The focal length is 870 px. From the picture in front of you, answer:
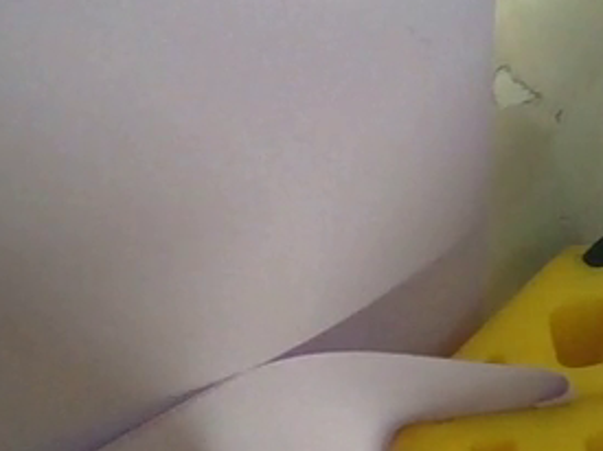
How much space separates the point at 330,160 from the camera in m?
0.101

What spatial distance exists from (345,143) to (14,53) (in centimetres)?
4.3

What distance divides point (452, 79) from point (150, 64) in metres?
0.047

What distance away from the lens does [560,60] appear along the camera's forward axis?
0.130m

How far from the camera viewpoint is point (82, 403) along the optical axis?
0.085 meters

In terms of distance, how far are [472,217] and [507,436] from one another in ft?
0.103

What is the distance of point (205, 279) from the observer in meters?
0.092

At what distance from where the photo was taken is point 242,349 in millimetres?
98

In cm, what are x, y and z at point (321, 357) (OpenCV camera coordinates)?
(0.2, 1.6, 10.5)

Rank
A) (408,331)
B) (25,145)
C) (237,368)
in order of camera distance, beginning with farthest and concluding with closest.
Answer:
(408,331) > (237,368) > (25,145)

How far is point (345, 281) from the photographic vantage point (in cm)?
10.8

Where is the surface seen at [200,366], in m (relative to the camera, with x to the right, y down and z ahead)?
(-0.011, 0.015, 0.094)

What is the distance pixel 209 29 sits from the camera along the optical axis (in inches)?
3.35

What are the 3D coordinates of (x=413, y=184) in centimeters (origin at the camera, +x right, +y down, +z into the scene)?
(1.4, -0.5, 11.3)

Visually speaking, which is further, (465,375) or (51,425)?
(465,375)

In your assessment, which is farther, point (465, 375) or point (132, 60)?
point (465, 375)

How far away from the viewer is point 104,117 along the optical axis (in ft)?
0.259

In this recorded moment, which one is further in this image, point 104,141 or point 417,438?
point 417,438

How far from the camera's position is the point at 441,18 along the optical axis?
0.358 feet

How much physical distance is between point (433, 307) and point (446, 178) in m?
0.018

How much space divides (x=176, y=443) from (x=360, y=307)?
31 mm

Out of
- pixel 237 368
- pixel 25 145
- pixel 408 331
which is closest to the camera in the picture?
pixel 25 145

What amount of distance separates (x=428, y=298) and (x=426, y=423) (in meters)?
0.017
